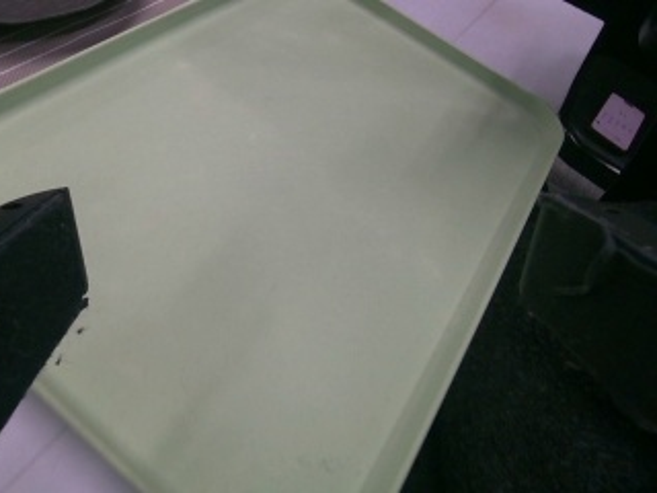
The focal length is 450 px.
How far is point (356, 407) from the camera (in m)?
0.196
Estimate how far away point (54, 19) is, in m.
0.290
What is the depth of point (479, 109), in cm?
34.3
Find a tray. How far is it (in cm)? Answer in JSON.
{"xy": [300, 161], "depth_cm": 27.0}
